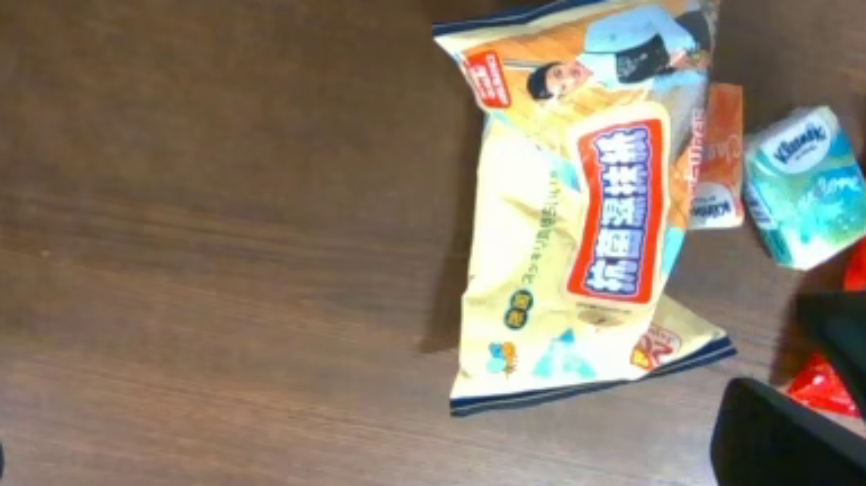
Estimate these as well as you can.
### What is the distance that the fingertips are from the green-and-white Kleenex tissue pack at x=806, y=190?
37 cm

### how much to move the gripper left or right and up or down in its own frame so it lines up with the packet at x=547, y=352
right 9 cm, down 16 cm

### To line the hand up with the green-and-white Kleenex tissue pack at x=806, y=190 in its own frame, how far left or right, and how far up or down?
right 23 cm, down 11 cm

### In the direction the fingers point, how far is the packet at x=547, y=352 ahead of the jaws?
20 cm

